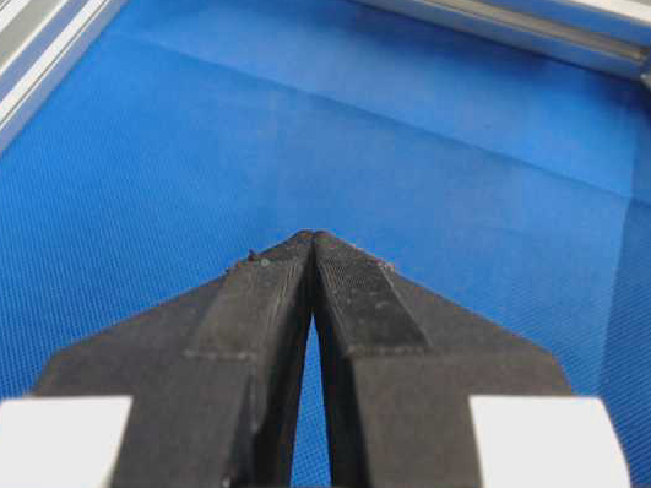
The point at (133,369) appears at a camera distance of 74 millimeters.
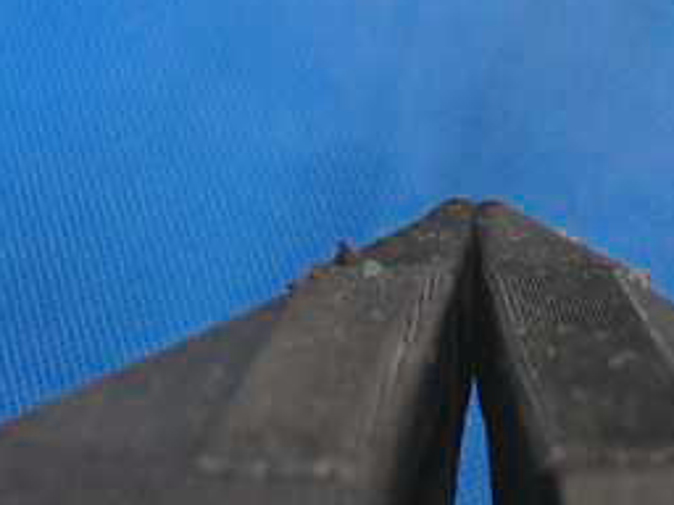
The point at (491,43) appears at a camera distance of 272 millimeters.
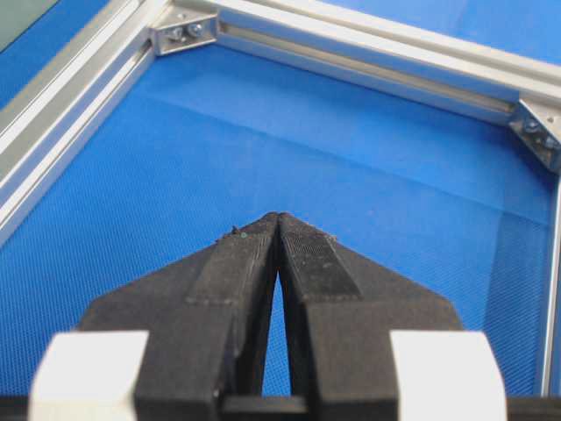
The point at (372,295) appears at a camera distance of 79 millimeters.
